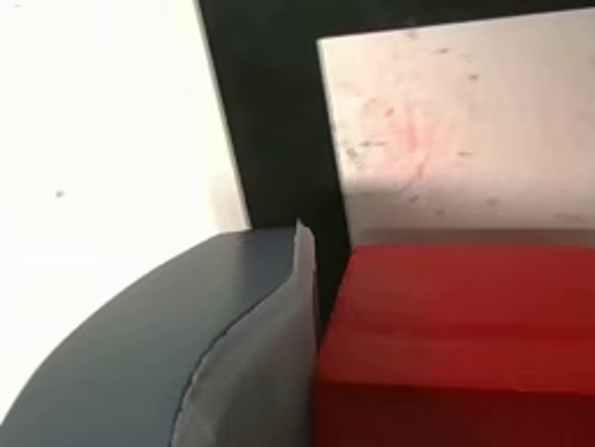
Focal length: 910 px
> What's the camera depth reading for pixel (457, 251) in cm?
14.3 centimetres.
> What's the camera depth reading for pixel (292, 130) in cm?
15.3 centimetres.
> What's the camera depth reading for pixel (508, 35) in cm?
13.9 centimetres.
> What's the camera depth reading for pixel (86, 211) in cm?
16.8 centimetres.
